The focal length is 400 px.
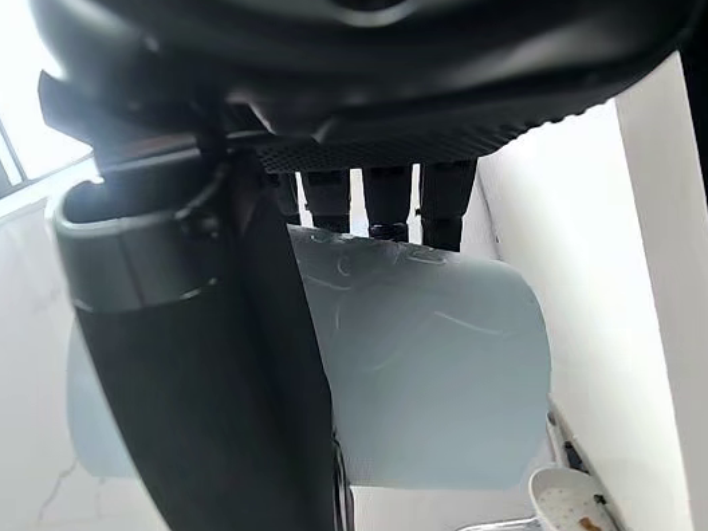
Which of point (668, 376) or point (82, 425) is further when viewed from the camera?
point (668, 376)

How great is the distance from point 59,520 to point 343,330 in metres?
1.203

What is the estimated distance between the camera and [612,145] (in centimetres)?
24.3

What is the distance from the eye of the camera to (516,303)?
0.103m

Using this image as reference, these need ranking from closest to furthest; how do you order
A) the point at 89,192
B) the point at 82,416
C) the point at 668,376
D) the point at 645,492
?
the point at 89,192 < the point at 82,416 < the point at 668,376 < the point at 645,492

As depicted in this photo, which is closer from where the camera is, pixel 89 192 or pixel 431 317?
pixel 89 192

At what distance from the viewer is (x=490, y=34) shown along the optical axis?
0.149 ft

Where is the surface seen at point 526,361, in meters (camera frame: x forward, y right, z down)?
(0.100, 0.042, 0.023)

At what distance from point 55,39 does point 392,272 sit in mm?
74

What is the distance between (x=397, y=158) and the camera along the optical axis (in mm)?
85

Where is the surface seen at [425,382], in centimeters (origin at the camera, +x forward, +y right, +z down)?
(9.0, 1.6, 2.6)

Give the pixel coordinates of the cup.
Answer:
(437, 370)

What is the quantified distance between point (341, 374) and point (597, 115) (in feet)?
0.808

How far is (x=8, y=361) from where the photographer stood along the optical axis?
81.5cm

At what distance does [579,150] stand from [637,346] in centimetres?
14.0

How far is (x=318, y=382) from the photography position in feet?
0.232

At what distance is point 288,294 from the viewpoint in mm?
65

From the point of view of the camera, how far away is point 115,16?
0.043m
